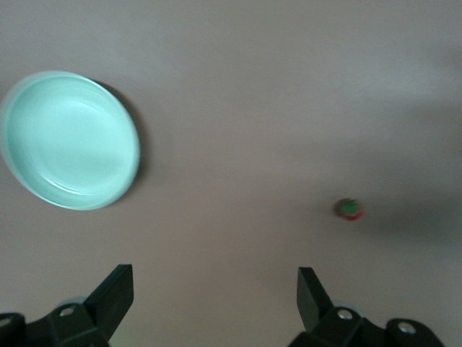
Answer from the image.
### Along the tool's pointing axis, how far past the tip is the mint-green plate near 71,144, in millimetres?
267 mm.

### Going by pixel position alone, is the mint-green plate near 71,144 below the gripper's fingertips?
No.

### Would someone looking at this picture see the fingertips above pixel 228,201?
No.

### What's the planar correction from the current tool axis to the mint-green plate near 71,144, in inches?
9.3 in left, 3.4 in up.

